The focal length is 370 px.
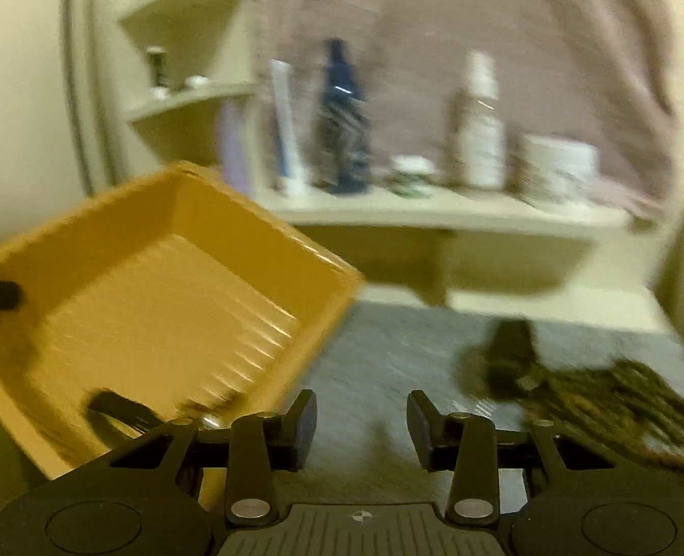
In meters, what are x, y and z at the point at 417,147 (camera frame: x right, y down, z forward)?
(0.074, -0.130, 0.356)

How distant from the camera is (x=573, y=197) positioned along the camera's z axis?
264 mm

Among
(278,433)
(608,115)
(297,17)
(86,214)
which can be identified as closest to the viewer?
(278,433)

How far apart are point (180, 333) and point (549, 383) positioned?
0.27 m

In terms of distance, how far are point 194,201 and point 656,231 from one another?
0.51 metres

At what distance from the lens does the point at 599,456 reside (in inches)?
2.39

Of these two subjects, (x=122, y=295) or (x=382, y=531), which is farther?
(x=122, y=295)

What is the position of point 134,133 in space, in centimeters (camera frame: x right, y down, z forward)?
(-24.1, -17.1, 37.2)

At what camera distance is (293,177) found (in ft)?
1.22

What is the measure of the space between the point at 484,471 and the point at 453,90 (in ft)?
1.12

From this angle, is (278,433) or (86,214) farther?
(86,214)

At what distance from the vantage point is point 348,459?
20.9 centimetres

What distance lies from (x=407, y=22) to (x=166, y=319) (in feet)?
1.13

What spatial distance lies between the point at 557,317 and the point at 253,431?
33.0cm

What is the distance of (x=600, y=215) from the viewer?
0.880ft

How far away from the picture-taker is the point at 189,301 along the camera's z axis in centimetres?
31.1

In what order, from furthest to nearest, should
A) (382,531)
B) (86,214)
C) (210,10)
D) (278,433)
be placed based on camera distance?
(210,10) > (86,214) > (278,433) > (382,531)

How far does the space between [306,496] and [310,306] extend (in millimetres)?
185

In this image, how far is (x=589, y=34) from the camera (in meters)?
0.24

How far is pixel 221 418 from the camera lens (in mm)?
239

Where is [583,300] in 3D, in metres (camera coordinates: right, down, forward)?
(0.252, 0.020, 0.340)

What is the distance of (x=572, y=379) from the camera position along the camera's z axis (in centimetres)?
22.4

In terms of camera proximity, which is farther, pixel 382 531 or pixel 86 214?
pixel 86 214
